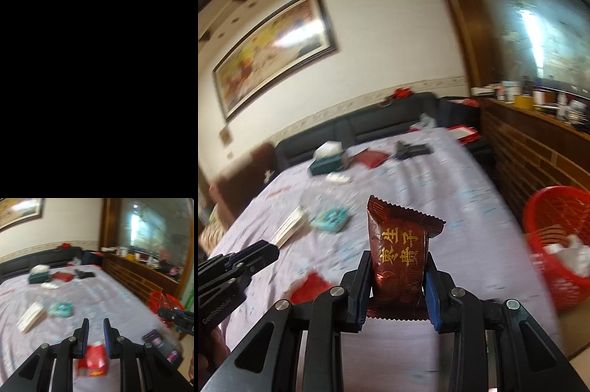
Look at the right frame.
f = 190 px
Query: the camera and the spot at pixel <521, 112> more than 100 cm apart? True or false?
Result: false
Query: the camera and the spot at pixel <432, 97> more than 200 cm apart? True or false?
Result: false
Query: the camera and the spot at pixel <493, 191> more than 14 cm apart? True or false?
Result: true
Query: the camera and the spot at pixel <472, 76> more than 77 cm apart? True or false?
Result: true
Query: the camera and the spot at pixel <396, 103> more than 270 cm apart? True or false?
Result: false
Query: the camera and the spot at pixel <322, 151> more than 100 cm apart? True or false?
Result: false
